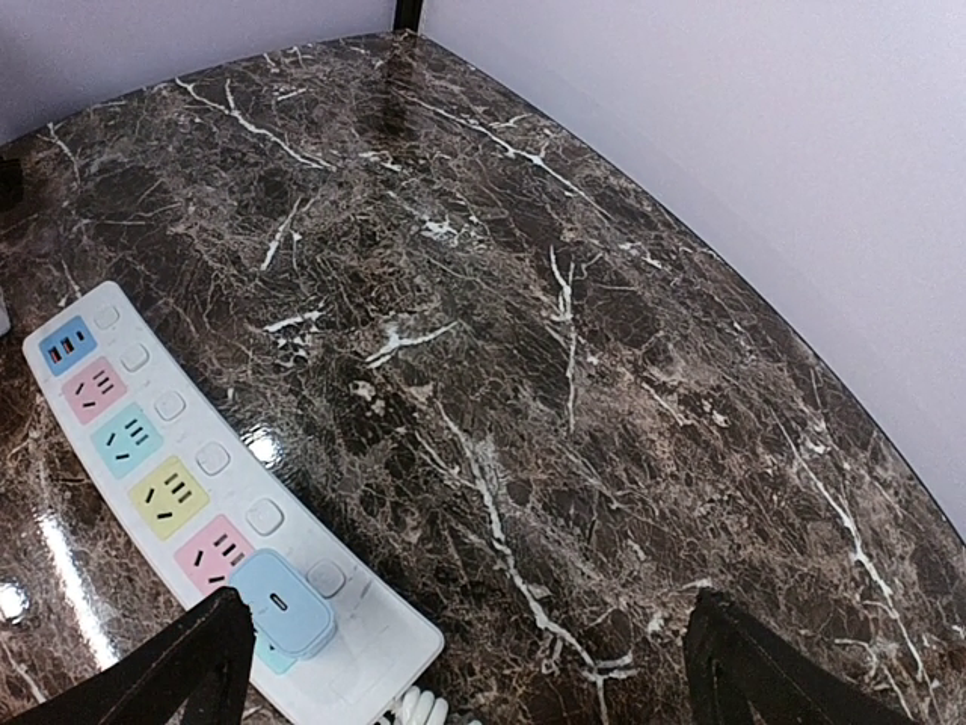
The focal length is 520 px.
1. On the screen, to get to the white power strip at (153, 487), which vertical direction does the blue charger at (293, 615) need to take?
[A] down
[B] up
[B]
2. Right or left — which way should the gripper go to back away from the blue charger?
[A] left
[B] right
[B]
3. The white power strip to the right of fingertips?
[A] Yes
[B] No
[B]
